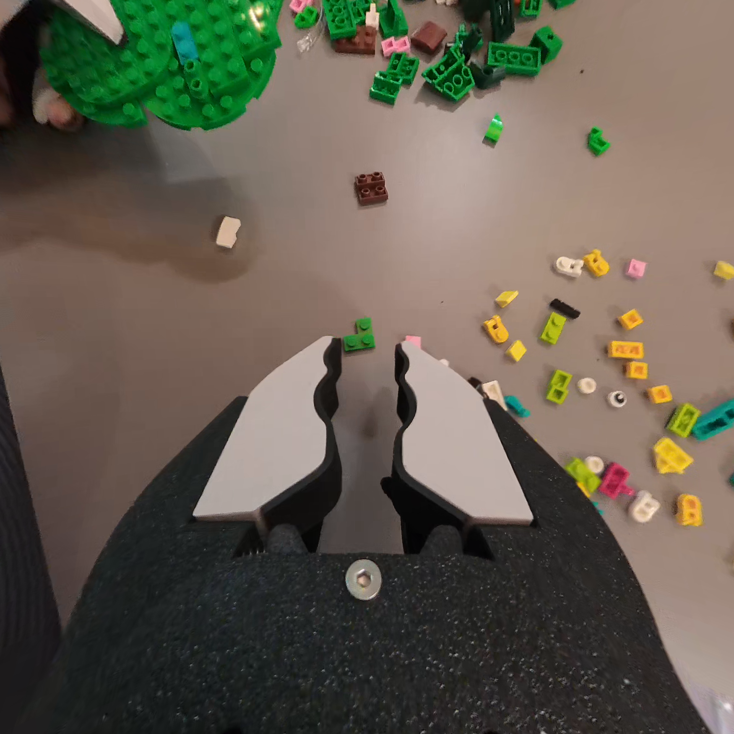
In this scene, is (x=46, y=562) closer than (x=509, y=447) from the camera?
No

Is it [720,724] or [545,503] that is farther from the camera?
[720,724]

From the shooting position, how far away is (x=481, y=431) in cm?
8.3

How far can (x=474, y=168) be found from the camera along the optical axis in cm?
18.3

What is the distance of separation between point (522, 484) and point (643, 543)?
5.78 inches

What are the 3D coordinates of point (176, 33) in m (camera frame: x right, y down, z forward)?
(-0.074, -0.129, 0.119)

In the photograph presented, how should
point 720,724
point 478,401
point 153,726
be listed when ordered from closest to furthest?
point 153,726 → point 478,401 → point 720,724

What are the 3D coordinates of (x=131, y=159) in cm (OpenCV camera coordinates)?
(-13.6, -12.0, 17.7)

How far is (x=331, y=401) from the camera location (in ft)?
0.368

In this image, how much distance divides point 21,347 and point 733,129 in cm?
43.0

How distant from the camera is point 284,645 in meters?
0.043

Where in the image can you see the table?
(119, 318)

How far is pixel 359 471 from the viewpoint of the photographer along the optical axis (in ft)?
0.510

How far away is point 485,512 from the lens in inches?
2.49

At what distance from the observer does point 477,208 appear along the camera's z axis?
0.588 ft

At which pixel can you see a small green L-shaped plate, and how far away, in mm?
(360, 335), 164 mm

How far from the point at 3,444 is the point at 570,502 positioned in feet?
0.770

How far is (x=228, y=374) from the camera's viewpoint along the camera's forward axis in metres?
0.161

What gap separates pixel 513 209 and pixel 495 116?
5.7cm
